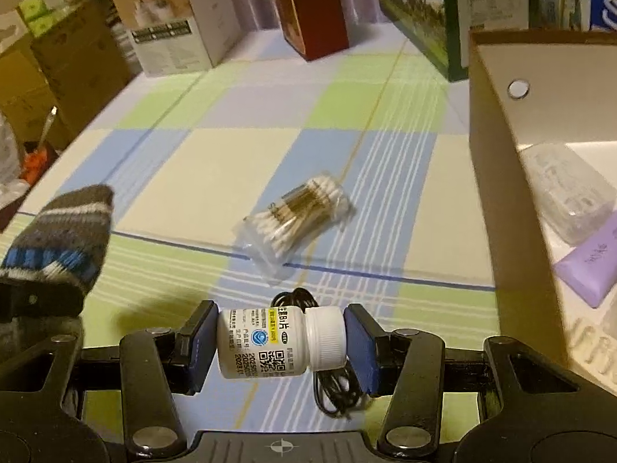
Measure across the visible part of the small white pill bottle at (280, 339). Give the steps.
True size ≈ 2.3 cm
Edge pixels: (279, 307), (283, 376)
Apparent size = √((283 − 279)² + (376 − 307)²) = 69 px
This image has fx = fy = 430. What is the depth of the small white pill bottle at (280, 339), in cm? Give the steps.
Depth = focal length × true size ÷ apparent size = 430 × 2.3 ÷ 69 = 14.3 cm
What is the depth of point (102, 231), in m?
0.242
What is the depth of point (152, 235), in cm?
40.8
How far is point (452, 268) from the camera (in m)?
0.298
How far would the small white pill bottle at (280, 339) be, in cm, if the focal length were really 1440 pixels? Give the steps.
Depth = focal length × true size ÷ apparent size = 1440 × 2.3 ÷ 69 = 48.0 cm
